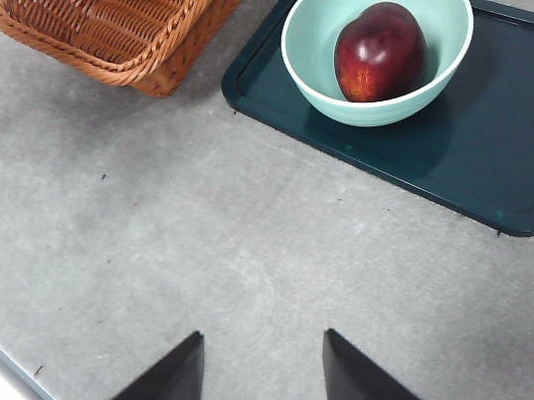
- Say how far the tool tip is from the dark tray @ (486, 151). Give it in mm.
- About 247 millimetres straight-line.
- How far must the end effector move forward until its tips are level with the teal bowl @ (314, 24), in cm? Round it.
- About 26 centimetres.
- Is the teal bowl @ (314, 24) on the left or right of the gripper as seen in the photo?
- Right, no doubt.
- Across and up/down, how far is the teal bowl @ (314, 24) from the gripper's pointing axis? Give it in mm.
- You'd move 38 millimetres right and 98 millimetres up.
